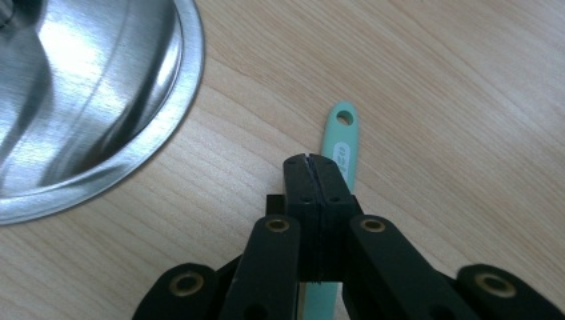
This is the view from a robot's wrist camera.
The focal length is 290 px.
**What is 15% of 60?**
9

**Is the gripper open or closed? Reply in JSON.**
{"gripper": "closed"}

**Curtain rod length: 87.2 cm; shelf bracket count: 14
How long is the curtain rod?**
87.2 cm

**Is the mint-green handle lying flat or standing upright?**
The mint-green handle is lying flat on the surface.

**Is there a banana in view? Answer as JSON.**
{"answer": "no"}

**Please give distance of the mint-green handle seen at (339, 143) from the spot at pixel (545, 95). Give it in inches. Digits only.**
4.8

